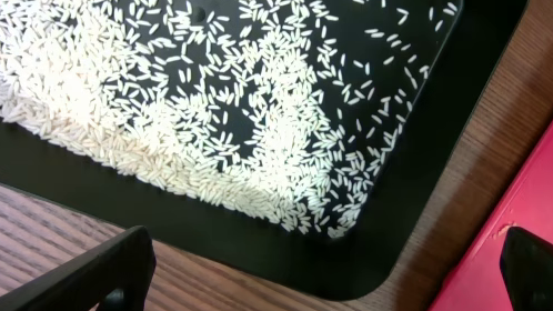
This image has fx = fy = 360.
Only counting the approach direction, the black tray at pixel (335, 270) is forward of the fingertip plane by 6.3 centimetres.
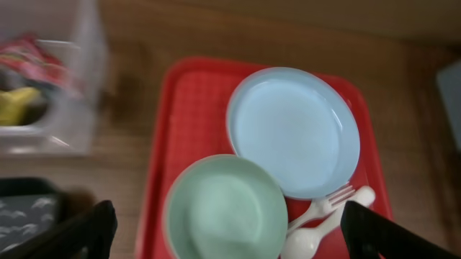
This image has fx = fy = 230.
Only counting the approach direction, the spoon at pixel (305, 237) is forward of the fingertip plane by 11.3 centimetres.
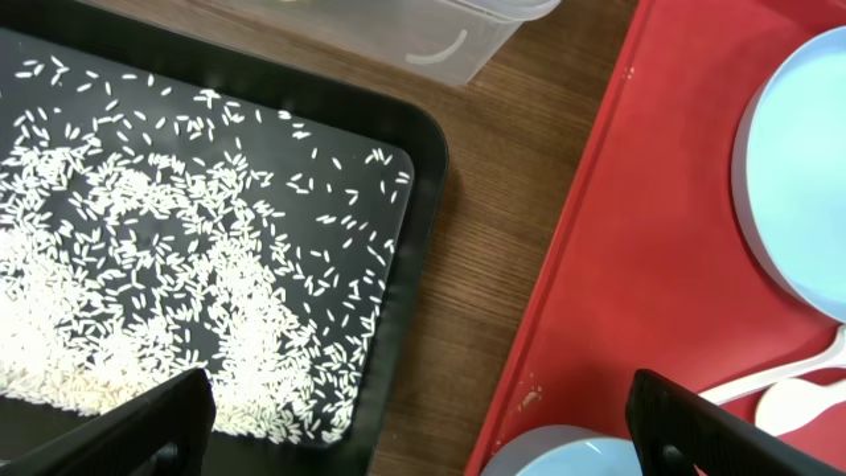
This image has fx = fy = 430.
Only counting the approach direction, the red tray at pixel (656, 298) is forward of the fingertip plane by 14.2 centimetres.
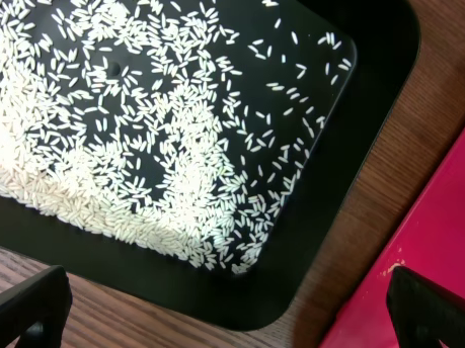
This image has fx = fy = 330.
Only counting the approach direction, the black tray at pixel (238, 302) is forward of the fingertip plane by 6.3 centimetres.
